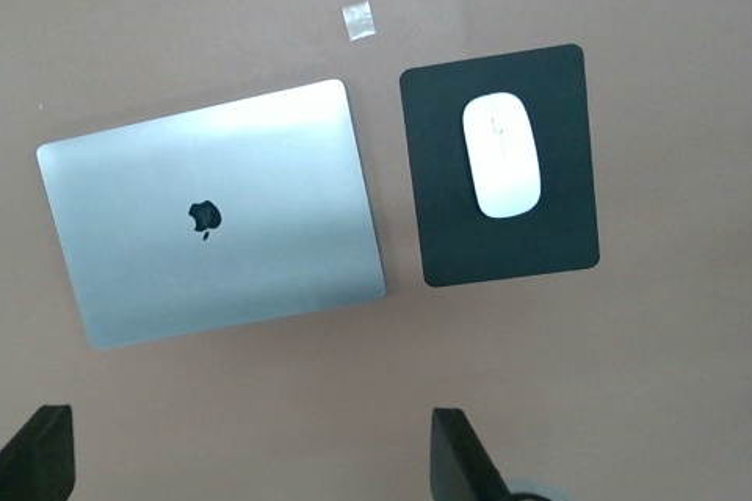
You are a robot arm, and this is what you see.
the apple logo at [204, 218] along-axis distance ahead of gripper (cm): 41.3
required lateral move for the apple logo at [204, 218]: left
